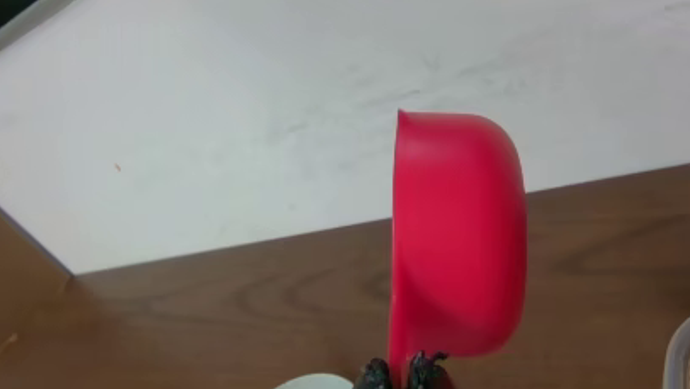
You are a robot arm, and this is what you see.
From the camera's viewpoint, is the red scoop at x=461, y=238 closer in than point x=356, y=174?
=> Yep.
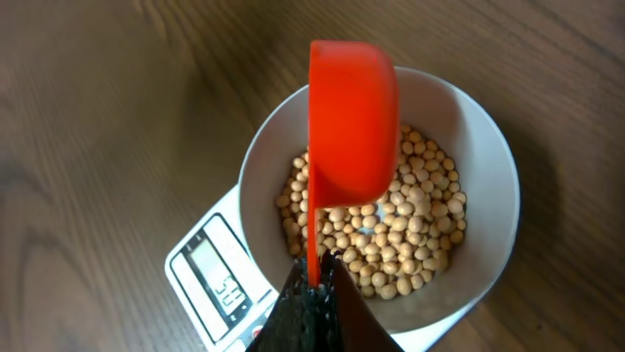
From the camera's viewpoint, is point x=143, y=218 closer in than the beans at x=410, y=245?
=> Nope.
